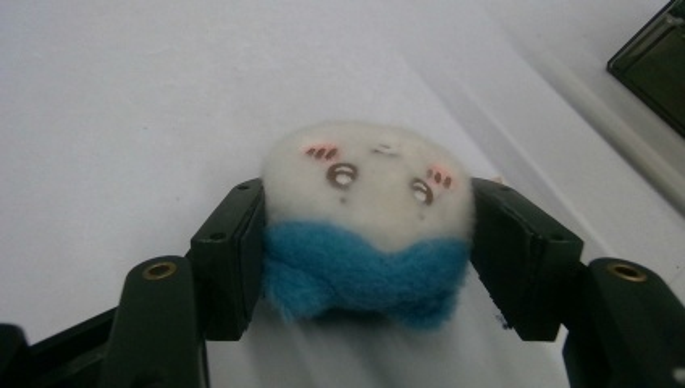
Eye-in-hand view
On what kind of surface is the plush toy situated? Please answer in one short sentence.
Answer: It is situated on a plain white surface.
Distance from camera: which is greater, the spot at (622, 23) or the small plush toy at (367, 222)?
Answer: The spot at (622, 23) is the more distant one.
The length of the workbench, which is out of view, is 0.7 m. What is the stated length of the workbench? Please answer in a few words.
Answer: It is 0.7 m.
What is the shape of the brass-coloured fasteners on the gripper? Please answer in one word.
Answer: Round
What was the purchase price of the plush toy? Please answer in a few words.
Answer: The photo cannot show that.
